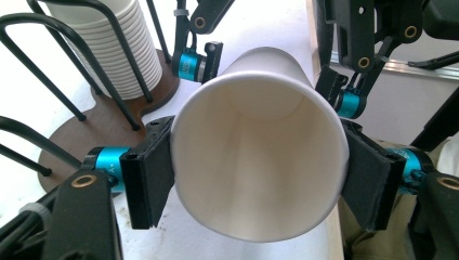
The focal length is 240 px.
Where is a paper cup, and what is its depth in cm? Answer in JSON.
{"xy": [260, 157], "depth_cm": 14.0}
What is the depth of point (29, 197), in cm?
22.5
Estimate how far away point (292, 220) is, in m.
0.094
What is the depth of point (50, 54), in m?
0.333
